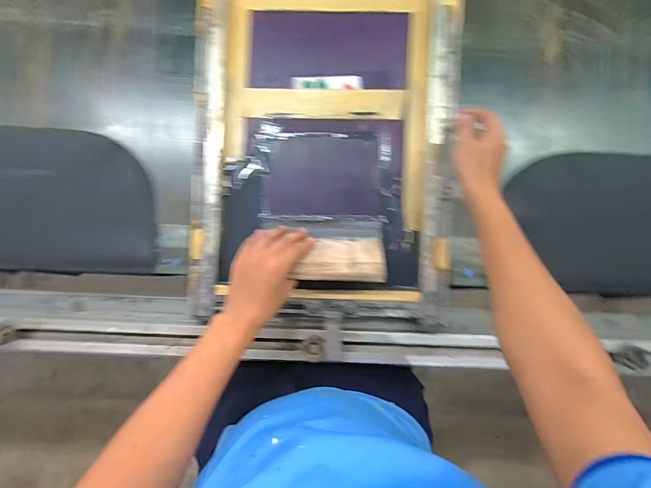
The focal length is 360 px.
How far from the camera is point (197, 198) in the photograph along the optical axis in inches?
22.11

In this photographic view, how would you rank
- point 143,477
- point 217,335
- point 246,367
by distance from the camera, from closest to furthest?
1. point 143,477
2. point 217,335
3. point 246,367

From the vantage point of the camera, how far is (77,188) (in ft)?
1.89

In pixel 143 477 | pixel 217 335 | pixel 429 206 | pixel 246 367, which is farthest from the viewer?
pixel 246 367

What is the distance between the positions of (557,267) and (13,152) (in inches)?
50.48

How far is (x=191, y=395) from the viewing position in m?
0.37

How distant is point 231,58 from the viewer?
1.837 feet

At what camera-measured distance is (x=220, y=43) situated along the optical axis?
0.55m

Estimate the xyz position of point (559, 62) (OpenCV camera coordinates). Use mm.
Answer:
(373, -289, 570)

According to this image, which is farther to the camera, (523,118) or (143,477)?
(523,118)

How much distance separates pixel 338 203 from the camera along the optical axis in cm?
58.8

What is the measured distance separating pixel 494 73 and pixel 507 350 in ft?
1.45

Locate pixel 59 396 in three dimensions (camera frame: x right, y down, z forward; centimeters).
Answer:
(-96.6, 55.5, 130.3)

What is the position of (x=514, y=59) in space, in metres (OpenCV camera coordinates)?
(0.300, -0.294, 0.570)

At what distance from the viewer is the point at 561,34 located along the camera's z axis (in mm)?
576

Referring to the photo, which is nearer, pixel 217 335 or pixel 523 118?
pixel 217 335

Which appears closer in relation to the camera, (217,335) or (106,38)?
(217,335)

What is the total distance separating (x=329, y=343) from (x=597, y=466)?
345 mm

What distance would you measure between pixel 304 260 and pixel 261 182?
16.8 centimetres

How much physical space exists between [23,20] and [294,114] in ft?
1.45

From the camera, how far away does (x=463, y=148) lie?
18.44 inches

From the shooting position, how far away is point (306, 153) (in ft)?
1.90

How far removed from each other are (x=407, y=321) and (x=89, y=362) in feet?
4.19
